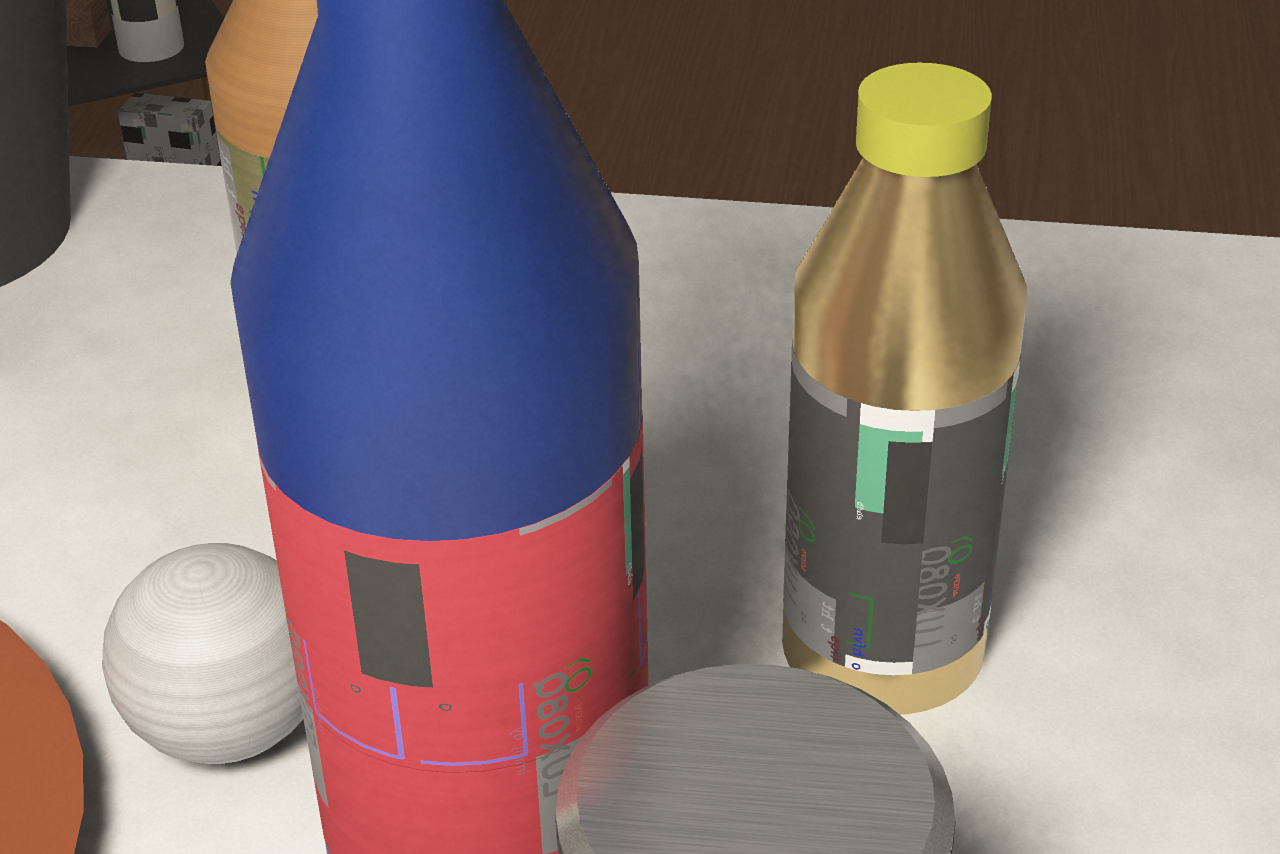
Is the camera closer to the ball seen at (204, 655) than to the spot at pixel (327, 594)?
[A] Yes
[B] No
[B]
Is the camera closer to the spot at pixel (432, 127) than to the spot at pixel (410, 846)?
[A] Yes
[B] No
[A]
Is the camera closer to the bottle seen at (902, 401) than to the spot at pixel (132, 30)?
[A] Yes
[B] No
[A]
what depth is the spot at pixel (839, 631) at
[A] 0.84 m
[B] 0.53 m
[B]
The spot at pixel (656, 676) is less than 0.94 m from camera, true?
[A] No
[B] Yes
[B]
